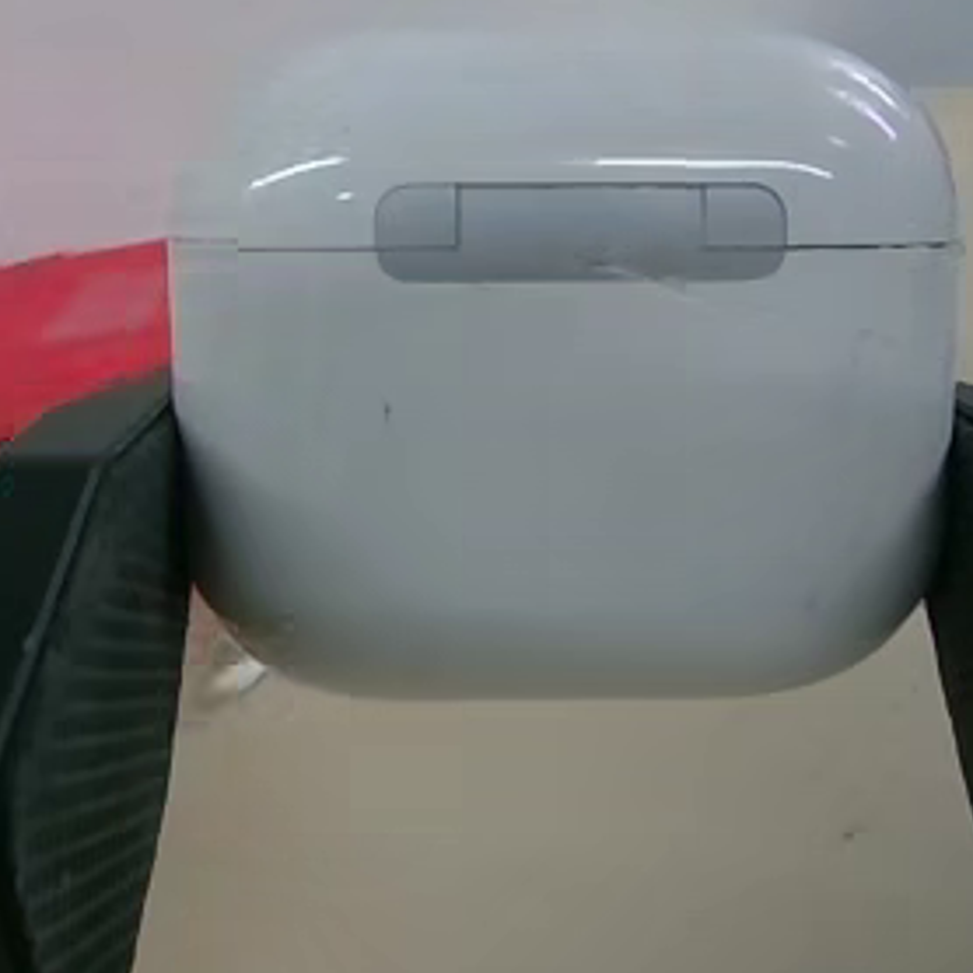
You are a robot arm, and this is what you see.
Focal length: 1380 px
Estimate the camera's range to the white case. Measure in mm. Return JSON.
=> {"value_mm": 86}
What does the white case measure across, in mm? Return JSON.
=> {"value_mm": 50}
